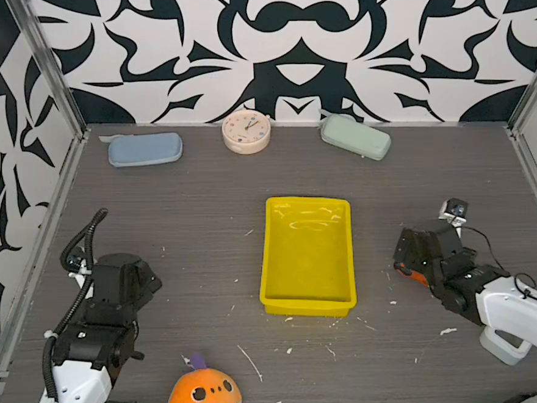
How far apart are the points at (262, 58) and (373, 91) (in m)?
0.30
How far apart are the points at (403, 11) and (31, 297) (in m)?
1.00
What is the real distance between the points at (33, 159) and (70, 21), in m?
0.33
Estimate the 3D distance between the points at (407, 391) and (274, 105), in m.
0.74
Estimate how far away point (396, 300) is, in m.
0.93
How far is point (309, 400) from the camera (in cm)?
81.1
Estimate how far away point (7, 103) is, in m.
0.97
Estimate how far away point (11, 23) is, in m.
1.00
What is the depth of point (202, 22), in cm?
105.6
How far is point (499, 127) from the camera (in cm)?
126.2
